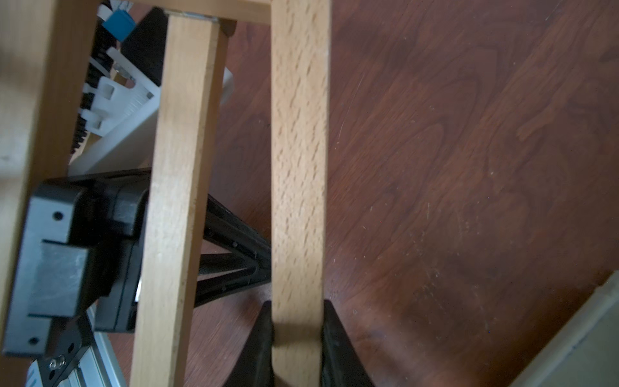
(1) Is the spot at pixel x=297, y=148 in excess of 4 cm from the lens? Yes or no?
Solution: yes
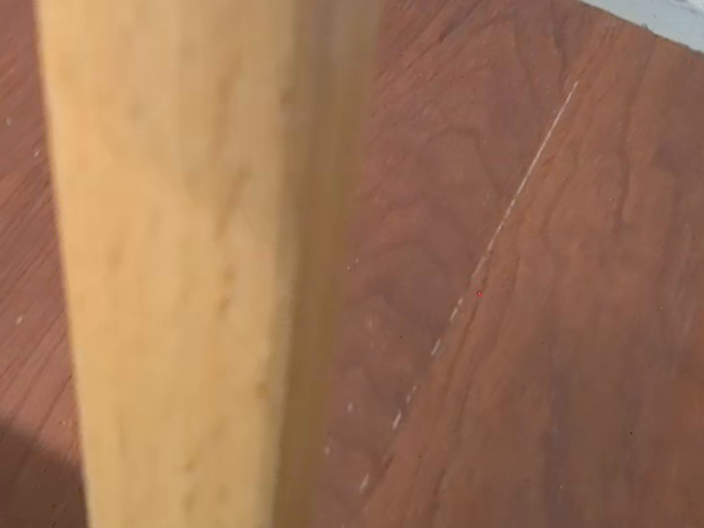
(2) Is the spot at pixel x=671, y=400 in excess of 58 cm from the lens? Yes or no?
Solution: no
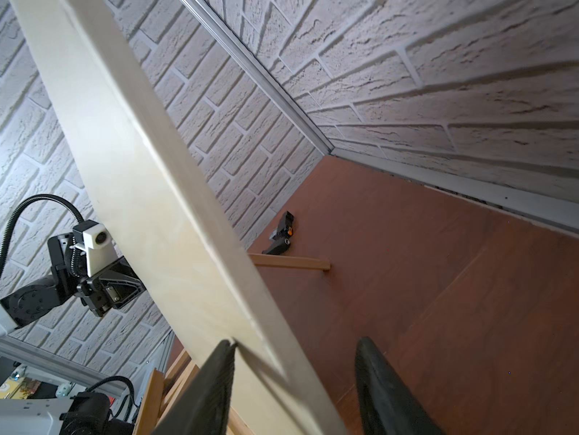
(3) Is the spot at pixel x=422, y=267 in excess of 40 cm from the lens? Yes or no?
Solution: no
